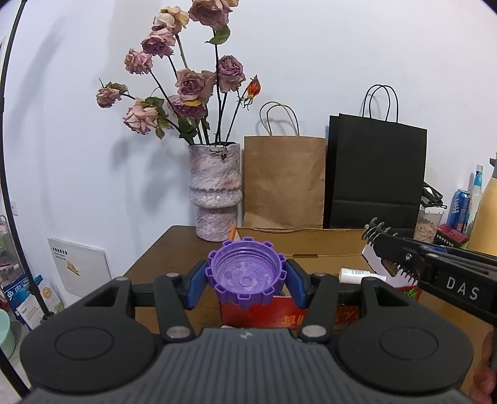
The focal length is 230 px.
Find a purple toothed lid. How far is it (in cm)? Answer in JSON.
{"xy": [245, 272], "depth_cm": 15.0}
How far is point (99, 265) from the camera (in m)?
0.816
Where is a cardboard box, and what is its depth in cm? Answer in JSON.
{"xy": [320, 250], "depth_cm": 51.4}
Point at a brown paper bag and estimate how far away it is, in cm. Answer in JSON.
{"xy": [283, 168], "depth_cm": 56.1}
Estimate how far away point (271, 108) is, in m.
0.577
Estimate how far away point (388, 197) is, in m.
0.495
